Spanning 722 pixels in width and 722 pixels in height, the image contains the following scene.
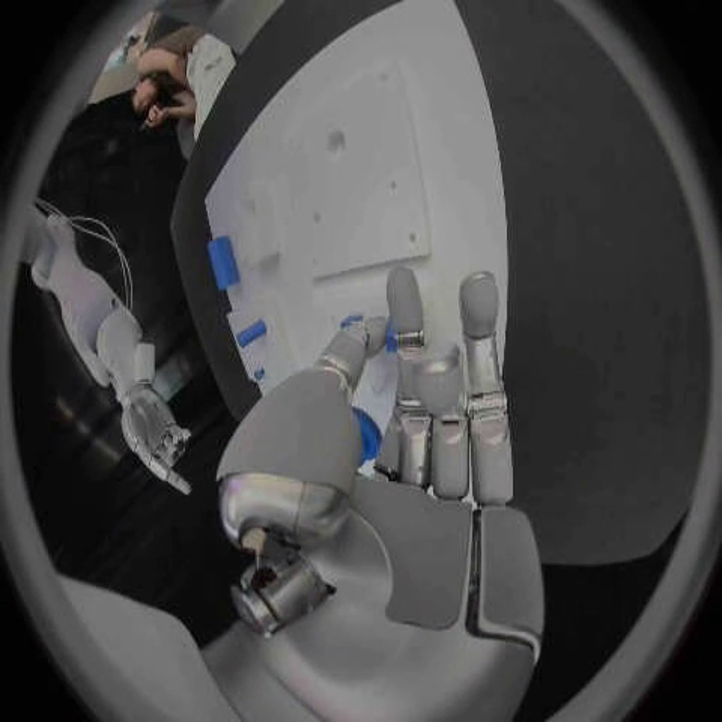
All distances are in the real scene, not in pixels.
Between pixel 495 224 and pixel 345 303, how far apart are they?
4.85 inches

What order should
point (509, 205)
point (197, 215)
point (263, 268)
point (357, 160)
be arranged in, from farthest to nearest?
point (197, 215) → point (263, 268) → point (357, 160) → point (509, 205)

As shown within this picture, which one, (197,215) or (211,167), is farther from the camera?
(197,215)

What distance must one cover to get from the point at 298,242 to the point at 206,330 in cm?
49.1

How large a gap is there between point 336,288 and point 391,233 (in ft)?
0.219

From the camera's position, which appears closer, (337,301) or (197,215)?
(337,301)

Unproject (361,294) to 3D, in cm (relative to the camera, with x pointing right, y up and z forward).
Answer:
(-0.1, 4.4, 15.9)

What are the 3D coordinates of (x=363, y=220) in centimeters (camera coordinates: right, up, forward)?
(0.0, 8.0, 13.0)

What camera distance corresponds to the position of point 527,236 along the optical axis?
0.293ft

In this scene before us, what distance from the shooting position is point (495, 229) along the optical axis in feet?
0.316

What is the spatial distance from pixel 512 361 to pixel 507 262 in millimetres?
58

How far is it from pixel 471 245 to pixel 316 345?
0.167 m

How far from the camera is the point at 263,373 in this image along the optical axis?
0.963ft

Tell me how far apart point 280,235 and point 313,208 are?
0.057m

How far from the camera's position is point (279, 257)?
0.197 meters

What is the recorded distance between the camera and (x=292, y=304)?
213mm

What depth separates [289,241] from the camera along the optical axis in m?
0.179

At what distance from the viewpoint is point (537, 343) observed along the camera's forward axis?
0.356ft

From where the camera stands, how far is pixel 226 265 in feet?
0.758

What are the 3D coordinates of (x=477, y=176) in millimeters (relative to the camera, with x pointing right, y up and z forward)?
(68, 88, 89)

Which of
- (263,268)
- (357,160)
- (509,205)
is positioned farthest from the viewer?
(263,268)

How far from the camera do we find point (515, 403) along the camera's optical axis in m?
0.134
